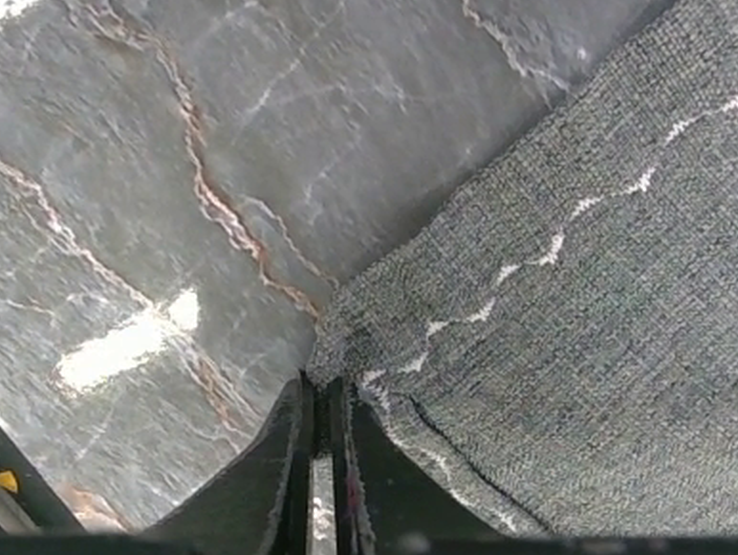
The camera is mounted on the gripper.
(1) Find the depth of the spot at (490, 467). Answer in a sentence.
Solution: From the lens, the spot at (490, 467) is about 0.161 m away.
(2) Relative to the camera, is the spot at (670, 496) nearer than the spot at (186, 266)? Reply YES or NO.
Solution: NO
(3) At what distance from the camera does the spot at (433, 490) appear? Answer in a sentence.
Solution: The spot at (433, 490) is at a depth of 0.090 m.
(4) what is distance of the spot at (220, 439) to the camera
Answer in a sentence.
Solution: The spot at (220, 439) sits 0.154 m from the camera.
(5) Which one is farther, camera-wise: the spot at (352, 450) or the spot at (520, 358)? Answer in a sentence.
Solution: Given the spot at (352, 450) and the spot at (520, 358), the farther one from the lens is the spot at (520, 358).
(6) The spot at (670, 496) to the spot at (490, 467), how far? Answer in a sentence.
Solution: The actual distance between the spot at (670, 496) and the spot at (490, 467) is close to 0.042 m.
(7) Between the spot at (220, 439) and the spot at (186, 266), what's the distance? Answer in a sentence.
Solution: The actual distance between the spot at (220, 439) and the spot at (186, 266) is close to 0.038 m.
